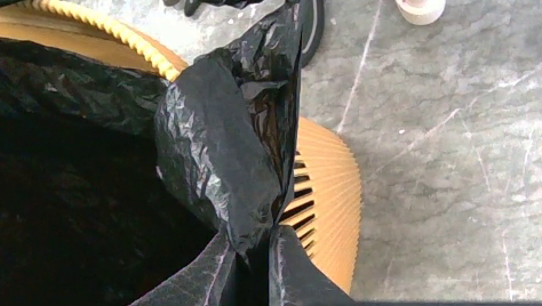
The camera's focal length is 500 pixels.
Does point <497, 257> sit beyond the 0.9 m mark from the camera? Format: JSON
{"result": false}

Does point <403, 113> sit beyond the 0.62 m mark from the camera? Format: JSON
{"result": false}

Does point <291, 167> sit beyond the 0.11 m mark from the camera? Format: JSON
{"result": true}

